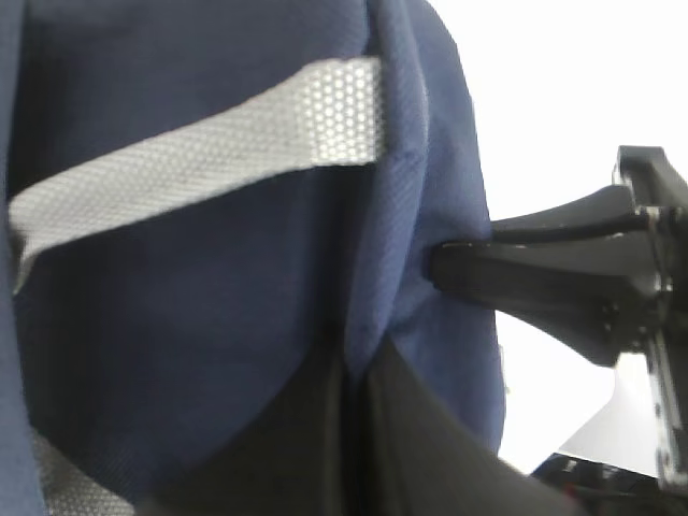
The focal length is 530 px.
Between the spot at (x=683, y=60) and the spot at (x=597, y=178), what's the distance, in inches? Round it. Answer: 7
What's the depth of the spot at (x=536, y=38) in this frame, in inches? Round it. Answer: 26
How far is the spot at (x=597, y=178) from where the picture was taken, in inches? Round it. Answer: 28
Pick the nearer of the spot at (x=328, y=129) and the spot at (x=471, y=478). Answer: spot at (x=471, y=478)
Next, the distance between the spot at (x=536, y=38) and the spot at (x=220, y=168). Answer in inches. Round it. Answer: 26
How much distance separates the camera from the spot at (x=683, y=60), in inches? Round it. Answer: 25
